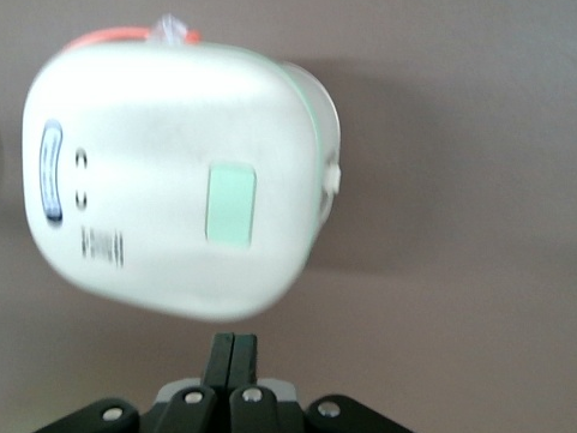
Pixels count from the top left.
the pale green button seen at (232, 181) tip-to-tip length: 4.5 cm
measured depth of the pale green button seen at (232, 181): 24.7 cm
width across the pale green button seen at (232, 181): 2.5 cm
